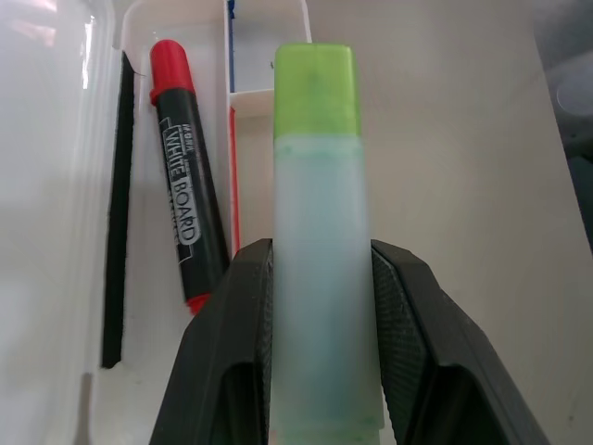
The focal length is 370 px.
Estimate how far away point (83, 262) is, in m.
0.128
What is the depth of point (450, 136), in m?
0.149
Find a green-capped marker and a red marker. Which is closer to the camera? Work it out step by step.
Green-capped marker: at (320, 232), depth ~ 8.6 cm
Red marker: at (184, 218), depth ~ 12.8 cm
Depths: 8.6 < 12.8
Closer: green-capped marker
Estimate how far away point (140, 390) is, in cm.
12.7
